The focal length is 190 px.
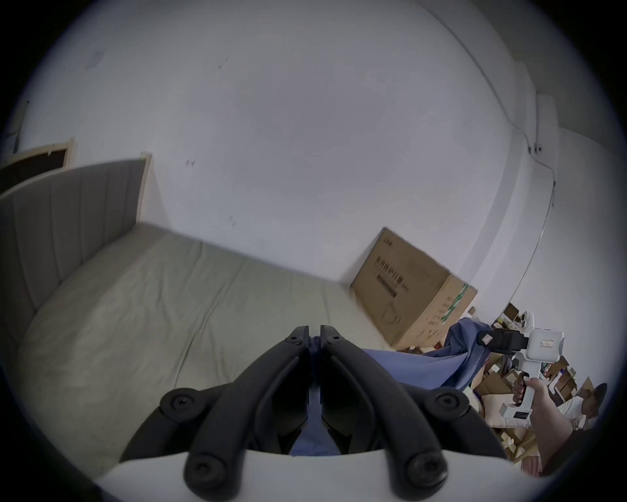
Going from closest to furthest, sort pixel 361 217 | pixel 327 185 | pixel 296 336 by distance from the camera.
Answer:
pixel 296 336 → pixel 327 185 → pixel 361 217

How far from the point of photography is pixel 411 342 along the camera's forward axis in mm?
882

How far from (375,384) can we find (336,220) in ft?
3.63

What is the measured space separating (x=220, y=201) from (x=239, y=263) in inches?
13.96

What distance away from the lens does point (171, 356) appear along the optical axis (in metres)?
0.35

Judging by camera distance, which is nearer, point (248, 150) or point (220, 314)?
point (220, 314)

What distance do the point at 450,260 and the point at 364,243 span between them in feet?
3.92

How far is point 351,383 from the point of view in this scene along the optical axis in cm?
6.0

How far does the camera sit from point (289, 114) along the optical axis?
786 mm

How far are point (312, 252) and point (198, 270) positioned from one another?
0.69 metres

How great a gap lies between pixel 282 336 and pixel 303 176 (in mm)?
793

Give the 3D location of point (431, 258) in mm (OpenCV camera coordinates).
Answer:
(604, 35, 836)

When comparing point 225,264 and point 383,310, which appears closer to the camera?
point 225,264

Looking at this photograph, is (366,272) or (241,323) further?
(366,272)

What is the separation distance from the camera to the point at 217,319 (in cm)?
55.7

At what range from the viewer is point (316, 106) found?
2.607 feet

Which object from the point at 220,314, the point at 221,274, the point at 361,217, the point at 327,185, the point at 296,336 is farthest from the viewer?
the point at 361,217

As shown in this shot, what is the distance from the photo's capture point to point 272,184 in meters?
0.94

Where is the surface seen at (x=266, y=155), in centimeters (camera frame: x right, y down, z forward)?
(-24.3, -49.8, 86.2)

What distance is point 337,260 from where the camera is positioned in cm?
126.0

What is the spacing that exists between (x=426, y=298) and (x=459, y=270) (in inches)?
61.73

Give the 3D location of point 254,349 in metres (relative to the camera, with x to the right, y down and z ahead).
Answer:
(-0.191, 0.315, 0.530)

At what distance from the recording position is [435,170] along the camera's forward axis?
3.688 feet
